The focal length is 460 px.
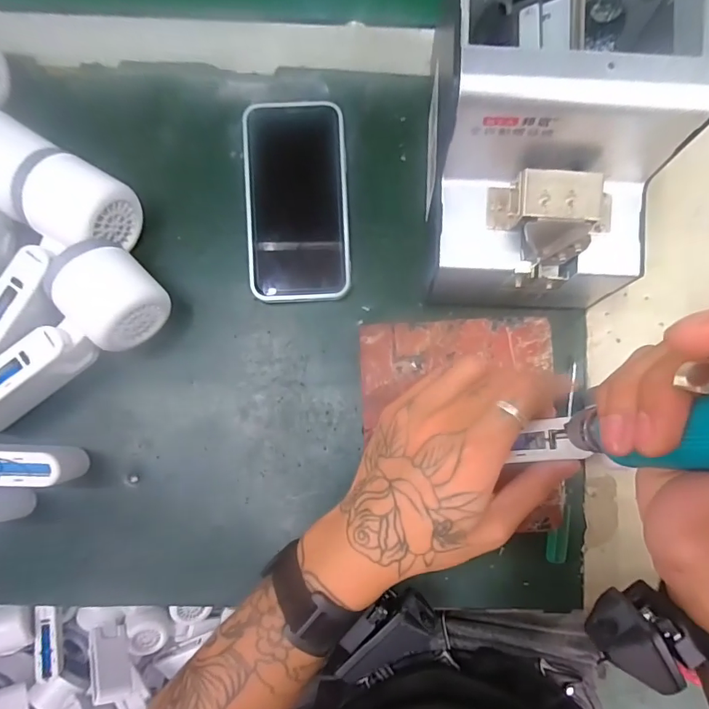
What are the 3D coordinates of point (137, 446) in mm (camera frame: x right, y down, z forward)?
(-158, 72, 353)

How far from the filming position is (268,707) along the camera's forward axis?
247 mm

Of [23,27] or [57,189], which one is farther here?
[23,27]

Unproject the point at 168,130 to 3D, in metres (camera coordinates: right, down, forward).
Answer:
(-0.135, -0.161, 0.394)

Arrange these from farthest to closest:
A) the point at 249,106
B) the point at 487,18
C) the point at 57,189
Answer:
the point at 249,106, the point at 57,189, the point at 487,18

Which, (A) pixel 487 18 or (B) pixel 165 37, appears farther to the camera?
(B) pixel 165 37

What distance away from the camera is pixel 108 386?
36.9cm

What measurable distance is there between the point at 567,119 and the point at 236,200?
9.15 inches

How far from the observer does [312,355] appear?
14.11 inches

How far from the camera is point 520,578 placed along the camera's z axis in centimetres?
31.3

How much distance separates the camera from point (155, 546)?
337 mm

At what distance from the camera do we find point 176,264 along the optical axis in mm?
373

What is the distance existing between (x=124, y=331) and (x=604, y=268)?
311mm

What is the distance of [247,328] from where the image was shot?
1.188 feet

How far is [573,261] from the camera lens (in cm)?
27.7

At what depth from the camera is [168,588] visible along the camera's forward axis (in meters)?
0.330

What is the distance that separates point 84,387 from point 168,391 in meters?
0.066

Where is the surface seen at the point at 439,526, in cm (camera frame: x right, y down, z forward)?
(4.5, 9.1, 22.7)

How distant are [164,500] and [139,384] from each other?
0.290ft

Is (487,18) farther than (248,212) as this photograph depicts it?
No

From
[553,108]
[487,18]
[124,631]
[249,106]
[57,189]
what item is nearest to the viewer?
[553,108]

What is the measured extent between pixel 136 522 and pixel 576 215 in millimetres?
356

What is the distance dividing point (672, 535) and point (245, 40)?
428 mm
